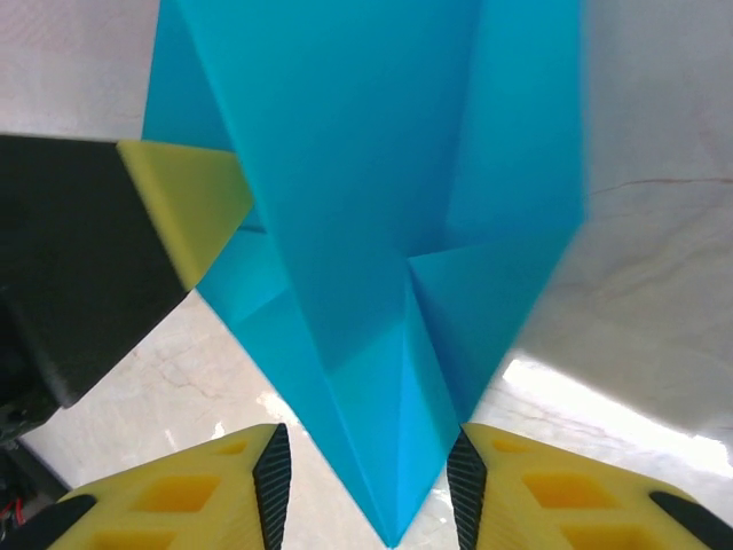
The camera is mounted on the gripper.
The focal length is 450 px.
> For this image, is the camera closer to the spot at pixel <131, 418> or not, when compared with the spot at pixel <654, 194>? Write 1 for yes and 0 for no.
0
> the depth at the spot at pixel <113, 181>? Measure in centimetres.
9.2 cm
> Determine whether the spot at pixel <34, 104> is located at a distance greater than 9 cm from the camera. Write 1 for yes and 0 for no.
1
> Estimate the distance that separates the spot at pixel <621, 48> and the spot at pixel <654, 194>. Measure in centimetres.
2.9 cm
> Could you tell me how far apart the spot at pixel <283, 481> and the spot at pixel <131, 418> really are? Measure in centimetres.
18.4 cm
